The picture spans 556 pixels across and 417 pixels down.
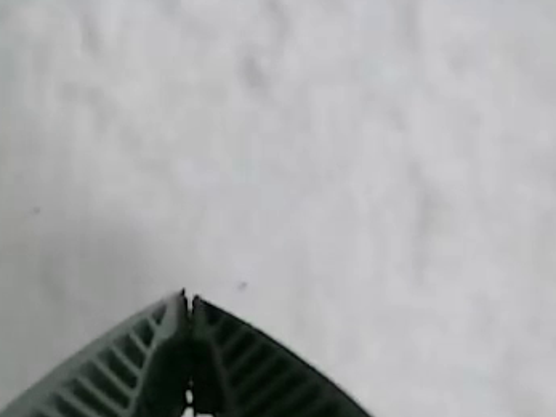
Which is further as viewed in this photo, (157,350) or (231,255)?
(231,255)

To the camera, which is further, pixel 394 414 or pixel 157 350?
pixel 394 414

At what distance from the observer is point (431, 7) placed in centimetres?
14.0

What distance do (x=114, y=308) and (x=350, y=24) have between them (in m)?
0.073

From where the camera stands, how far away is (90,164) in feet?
0.479

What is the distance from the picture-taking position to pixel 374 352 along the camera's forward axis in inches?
5.62

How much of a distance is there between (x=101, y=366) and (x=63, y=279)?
0.151 ft

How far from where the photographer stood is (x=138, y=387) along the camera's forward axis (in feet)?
0.337

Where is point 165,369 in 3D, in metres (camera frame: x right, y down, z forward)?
(-0.017, 0.025, 0.112)

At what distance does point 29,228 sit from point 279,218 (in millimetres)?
52

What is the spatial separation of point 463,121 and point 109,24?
0.072 metres

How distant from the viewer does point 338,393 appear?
0.102m

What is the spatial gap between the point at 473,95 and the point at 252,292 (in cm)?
5.6

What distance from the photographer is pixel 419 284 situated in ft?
0.466

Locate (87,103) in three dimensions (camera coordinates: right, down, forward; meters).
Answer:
(-0.039, -0.021, 0.146)

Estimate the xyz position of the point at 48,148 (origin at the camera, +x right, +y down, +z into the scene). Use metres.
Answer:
(-0.047, -0.012, 0.147)

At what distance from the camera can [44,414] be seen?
0.308 feet

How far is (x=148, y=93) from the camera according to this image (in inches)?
5.71

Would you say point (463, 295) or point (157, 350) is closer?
point (157, 350)

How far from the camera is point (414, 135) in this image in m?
0.141

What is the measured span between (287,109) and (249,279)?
0.034 meters
